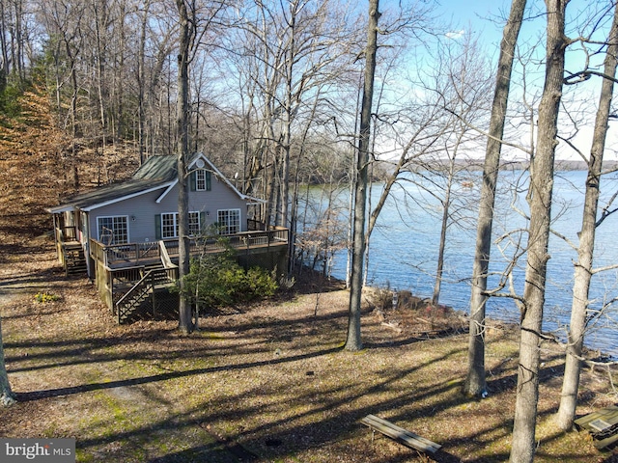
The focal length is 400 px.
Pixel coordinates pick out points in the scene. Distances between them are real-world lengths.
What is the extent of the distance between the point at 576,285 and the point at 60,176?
85.2ft

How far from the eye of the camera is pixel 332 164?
80.2ft

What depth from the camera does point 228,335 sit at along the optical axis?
524 inches

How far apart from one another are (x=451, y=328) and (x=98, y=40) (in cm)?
2732

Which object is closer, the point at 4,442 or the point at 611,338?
the point at 4,442

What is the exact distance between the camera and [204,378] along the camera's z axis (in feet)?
33.7

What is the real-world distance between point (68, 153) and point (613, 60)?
26352mm

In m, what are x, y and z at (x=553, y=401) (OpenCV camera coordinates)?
(6.03, 4.20, 9.94)

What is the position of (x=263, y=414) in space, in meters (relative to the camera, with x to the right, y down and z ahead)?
(-1.00, 3.99, 8.78)

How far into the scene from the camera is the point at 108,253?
14.9 meters

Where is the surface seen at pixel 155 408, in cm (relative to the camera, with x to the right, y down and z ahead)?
(-331, 383, 872)

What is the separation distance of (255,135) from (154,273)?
15369 mm

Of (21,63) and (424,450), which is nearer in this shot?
(424,450)

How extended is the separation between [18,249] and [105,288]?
460 inches

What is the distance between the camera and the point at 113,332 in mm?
12641

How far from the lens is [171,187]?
18.5 metres

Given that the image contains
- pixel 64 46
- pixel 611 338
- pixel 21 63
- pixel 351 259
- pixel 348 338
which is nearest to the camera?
pixel 348 338

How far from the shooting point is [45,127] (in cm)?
2448

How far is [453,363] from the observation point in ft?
39.3

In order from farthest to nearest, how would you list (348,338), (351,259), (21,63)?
(21,63), (351,259), (348,338)

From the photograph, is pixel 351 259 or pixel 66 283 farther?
pixel 351 259

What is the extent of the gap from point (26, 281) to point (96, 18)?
18.3 m

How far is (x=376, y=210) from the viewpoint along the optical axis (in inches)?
482
